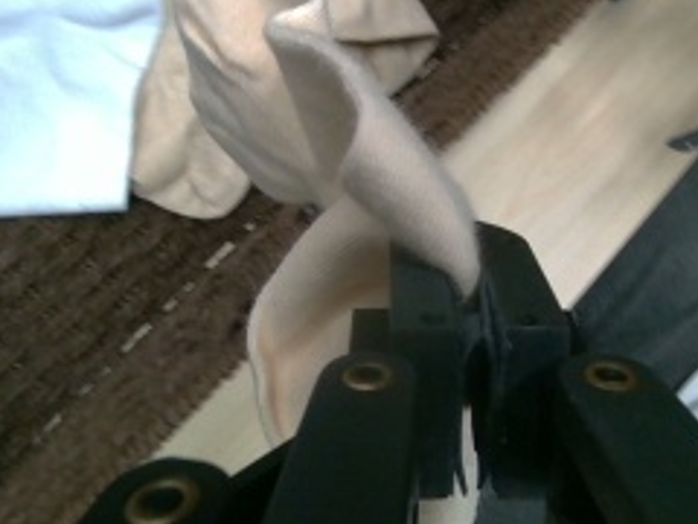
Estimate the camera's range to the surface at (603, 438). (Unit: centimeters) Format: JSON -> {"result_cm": 6.1}
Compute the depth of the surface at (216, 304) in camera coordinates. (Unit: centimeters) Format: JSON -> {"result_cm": 25.4}
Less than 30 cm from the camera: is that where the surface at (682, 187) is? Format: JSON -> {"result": false}
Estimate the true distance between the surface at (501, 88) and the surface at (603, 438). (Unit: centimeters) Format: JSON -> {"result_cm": 19.1}
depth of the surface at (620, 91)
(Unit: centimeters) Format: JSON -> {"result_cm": 38.6}
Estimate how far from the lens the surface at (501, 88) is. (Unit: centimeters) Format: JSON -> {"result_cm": 23.0}
